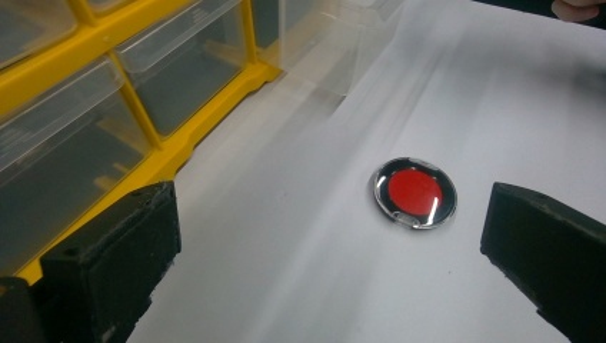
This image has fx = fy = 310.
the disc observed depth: 23.4 cm
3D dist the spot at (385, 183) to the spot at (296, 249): 8.4 cm
